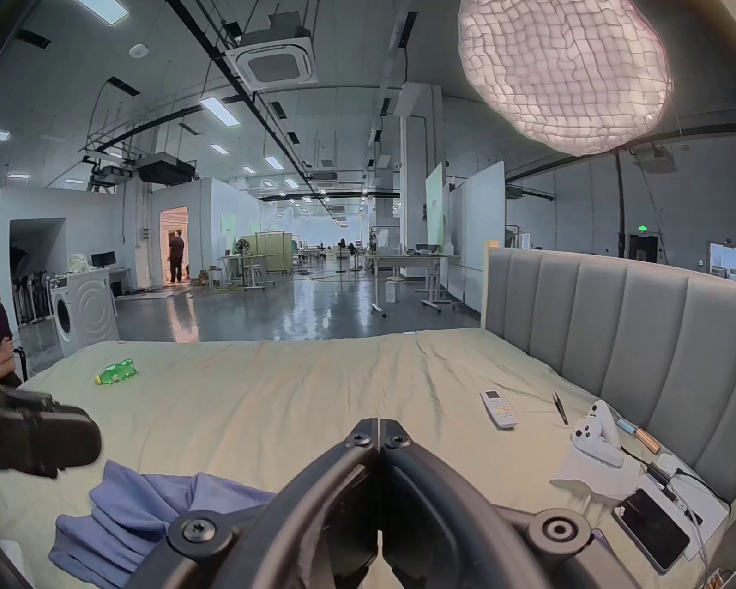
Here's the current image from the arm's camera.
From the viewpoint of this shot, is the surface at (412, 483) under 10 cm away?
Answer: yes
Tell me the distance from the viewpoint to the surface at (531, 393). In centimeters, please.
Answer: Estimated at 53.9 cm.
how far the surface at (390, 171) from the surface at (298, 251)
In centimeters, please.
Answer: Best guess: 343.0 cm.
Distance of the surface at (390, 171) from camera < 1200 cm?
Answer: yes
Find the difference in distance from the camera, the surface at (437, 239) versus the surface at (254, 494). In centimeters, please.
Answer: by 362.2 cm
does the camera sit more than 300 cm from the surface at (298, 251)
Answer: yes
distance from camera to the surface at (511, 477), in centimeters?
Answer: Maybe 31.3 cm.
